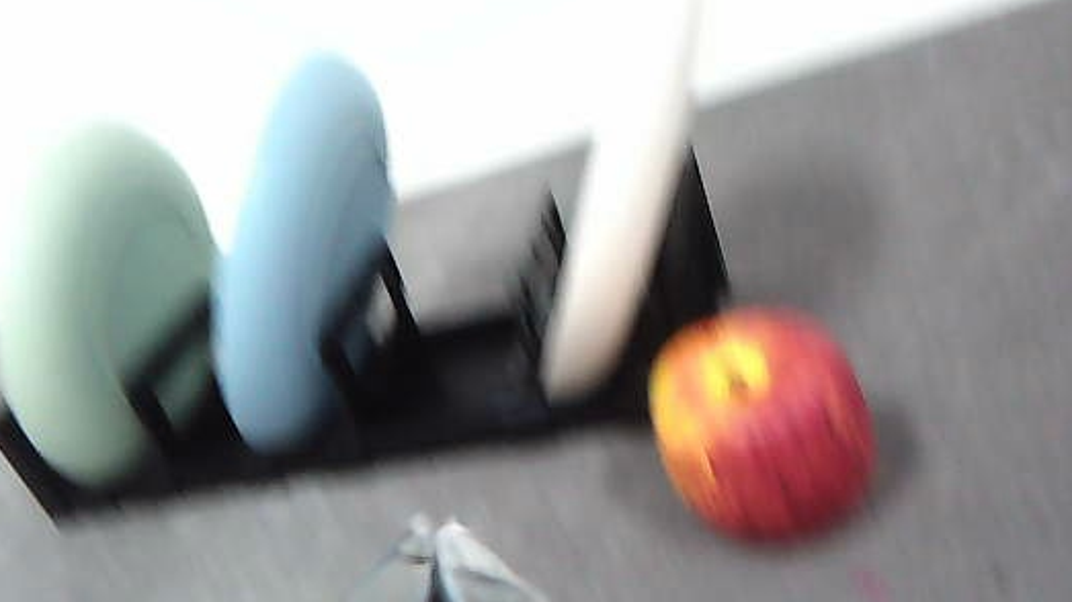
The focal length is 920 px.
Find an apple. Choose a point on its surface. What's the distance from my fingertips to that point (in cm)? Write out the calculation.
Where the fingertips would meet: at (436, 549), depth: about 13.4 cm
Apple: at (759, 410), depth: about 32.1 cm
Ahead = object depth - fingertip depth = 32.1 - 13.4 = 18.7 cm
Right of the fingertips: about 11.2 cm
Down from the fingertips: about -1.2 cm
Total distance = sqrt(ahead^2 + right^2 + down^2) = sqrt(18.7^2 + 11.2^2 + (-1.2)^2) = 21.8 cm
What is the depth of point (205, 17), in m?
0.816
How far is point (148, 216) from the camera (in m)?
0.524
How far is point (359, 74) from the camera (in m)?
0.445
